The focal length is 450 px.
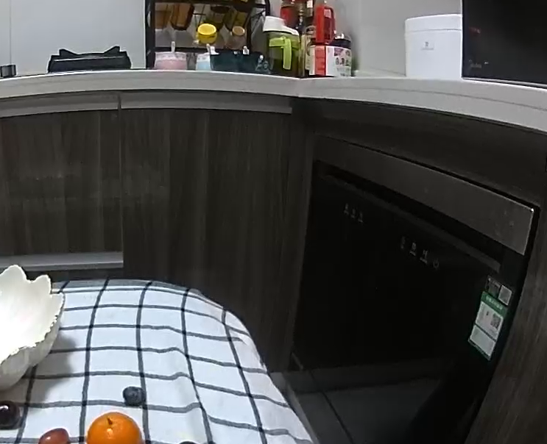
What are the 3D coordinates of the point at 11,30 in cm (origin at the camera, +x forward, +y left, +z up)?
(118.6, 76.8, 65.8)

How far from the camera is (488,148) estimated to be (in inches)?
18.93

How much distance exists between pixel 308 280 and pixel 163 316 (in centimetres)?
48.2

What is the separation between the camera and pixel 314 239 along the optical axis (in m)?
0.967

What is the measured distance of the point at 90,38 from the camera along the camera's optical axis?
1.283 meters

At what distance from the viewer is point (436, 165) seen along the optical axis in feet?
1.905

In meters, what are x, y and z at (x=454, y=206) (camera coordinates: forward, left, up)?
(0.542, -0.229, 0.027)

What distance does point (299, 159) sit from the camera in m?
1.001

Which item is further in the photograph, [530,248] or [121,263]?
[121,263]

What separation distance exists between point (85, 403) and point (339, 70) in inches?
35.30

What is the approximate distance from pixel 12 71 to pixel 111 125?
0.285m

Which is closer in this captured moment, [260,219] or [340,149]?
[340,149]

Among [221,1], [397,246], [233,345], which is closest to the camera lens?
[233,345]

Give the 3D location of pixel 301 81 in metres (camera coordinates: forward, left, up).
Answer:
(0.927, -0.069, 0.295)

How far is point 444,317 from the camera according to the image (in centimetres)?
55.9

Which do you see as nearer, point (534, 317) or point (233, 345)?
point (534, 317)

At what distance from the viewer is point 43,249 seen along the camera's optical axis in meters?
0.880

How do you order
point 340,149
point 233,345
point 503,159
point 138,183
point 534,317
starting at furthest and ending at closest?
point 138,183 → point 340,149 → point 233,345 → point 503,159 → point 534,317

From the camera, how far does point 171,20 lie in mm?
1264

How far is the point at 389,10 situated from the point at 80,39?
911mm

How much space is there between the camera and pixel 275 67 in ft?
3.684

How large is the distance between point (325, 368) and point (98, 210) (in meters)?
0.581

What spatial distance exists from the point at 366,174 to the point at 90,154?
53.4 cm
